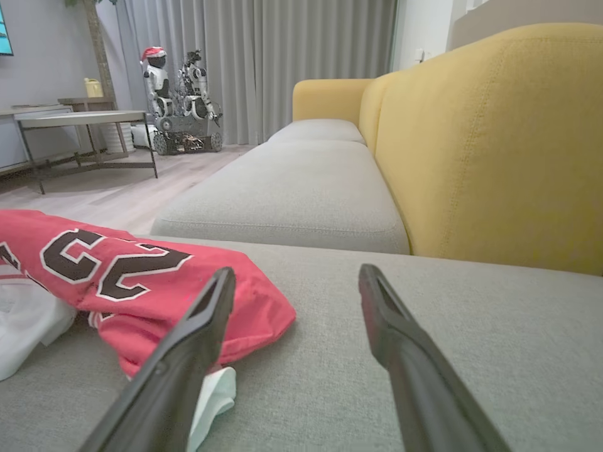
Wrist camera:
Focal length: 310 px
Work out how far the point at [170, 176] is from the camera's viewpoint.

~7.8 feet

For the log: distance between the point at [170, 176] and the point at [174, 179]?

~0.5 feet

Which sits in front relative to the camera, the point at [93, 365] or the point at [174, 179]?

The point at [93, 365]

